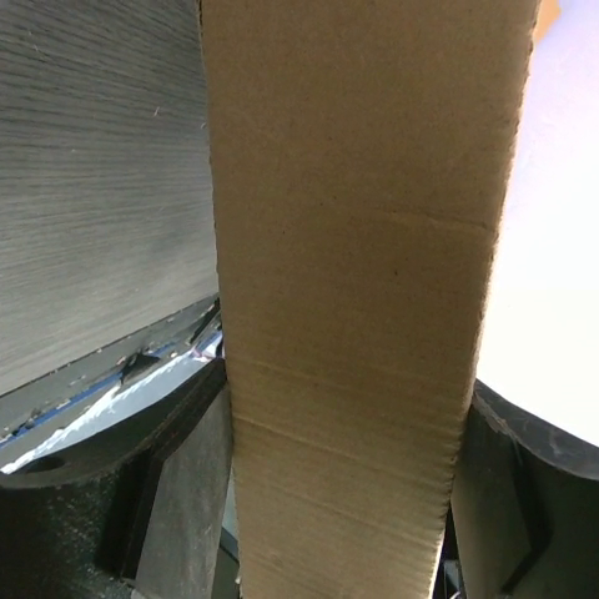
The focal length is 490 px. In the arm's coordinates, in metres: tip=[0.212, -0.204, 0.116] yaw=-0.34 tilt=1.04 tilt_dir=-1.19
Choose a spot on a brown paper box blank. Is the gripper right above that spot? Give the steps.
Brown paper box blank: pixel (365, 117)
Where the gripper would land: (82, 135)
Error right in the picture ≈ 0.039 m
Error up in the picture ≈ 0.071 m
Picture right, in the arm's axes = (cos(yaw), sin(yaw)) = (cos(-0.34), sin(-0.34)) = (0.943, -0.333)
Picture up, in the arm's axes = (-sin(yaw), cos(yaw)) = (0.333, 0.943)
Move = error right × picture right + error up × picture up = 0.039 × (0.943, -0.333) + 0.071 × (0.333, 0.943) = (0.060, 0.054) m
New position = tip + move = (0.212, -0.204) + (0.060, 0.054) = (0.272, -0.150) m
Length of the move = √(0.060² + 0.054²) = 0.081 m
Lined up (within 0.02 m)? 0.081 ≥ 0.02, so no
